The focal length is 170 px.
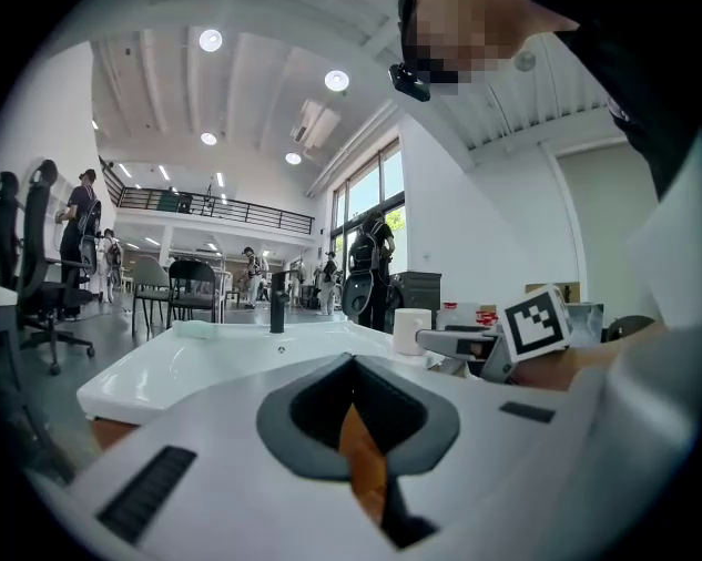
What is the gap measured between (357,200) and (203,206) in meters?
4.981

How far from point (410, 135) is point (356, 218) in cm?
242.9

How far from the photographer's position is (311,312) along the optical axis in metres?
4.245

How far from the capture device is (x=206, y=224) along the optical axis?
405.1 centimetres

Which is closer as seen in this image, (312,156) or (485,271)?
(485,271)

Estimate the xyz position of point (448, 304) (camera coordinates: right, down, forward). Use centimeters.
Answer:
(89.9, 22.2, 140.6)

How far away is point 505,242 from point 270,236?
5985 millimetres

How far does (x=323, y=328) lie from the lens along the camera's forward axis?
0.548 m

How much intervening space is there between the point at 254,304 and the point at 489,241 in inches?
199.17

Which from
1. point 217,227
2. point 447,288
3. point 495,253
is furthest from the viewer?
point 217,227

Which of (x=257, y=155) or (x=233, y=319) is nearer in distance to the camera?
(x=233, y=319)

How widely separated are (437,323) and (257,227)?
5.721 m

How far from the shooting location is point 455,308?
4.534 ft

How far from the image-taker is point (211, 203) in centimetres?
422.3

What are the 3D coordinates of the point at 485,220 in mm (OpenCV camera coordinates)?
(1669, -749, 1678)

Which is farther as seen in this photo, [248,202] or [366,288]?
[248,202]

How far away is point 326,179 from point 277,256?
3.421 meters

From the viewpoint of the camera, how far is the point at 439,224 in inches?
87.93

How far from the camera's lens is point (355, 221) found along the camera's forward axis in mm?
4497

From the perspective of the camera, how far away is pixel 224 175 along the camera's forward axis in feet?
13.489

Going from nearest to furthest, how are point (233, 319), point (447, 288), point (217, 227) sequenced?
1. point (447, 288)
2. point (233, 319)
3. point (217, 227)

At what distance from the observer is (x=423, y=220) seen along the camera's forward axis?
2.483 m

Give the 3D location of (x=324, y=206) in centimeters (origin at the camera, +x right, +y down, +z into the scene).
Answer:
(-96.4, -267.2, 569.9)
